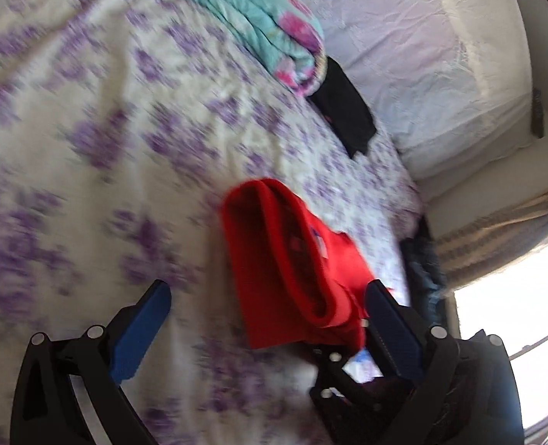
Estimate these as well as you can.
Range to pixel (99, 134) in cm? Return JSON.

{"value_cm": 10.3}

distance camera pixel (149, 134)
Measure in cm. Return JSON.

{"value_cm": 13.6}

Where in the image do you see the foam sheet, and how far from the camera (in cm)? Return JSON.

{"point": null, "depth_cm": null}

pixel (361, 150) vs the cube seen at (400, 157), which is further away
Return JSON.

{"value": null}

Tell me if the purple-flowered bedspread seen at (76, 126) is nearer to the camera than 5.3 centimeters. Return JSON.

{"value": false}

